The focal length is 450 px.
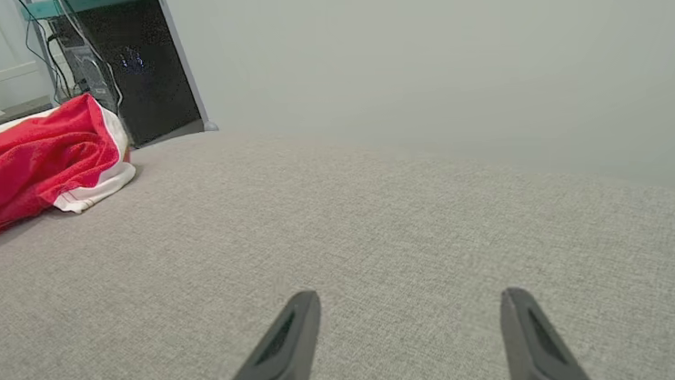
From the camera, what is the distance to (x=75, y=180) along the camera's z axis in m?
0.387

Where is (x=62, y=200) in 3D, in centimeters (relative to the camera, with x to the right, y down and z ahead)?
(-21.2, 0.9, 37.8)

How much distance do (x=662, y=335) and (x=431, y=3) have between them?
1.640 ft

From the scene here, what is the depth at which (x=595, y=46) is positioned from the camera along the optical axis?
0.459m

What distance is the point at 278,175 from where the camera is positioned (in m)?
0.380

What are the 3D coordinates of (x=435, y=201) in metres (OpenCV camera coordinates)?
(0.064, 0.008, 0.286)

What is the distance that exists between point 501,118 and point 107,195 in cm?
44.3

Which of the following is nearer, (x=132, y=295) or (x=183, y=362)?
(x=183, y=362)

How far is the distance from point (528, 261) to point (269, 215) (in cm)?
17.4

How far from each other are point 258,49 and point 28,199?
0.490m

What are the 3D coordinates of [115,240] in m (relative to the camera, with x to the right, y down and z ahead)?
(-0.149, 0.035, 0.323)

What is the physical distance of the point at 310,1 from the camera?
26.57 inches

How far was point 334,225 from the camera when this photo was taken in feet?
0.914

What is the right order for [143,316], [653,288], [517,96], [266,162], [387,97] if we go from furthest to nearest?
[387,97] → [517,96] → [266,162] → [143,316] → [653,288]

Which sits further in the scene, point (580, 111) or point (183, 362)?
point (580, 111)

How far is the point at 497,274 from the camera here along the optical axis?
0.666ft

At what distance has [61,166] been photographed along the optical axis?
15.52 inches

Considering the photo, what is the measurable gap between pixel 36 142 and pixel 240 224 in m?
0.191

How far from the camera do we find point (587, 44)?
464mm

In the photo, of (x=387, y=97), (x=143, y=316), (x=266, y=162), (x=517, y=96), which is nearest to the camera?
(x=143, y=316)

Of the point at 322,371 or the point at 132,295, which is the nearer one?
the point at 322,371

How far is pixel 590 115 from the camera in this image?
0.490 metres

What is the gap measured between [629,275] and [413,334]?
0.336 ft
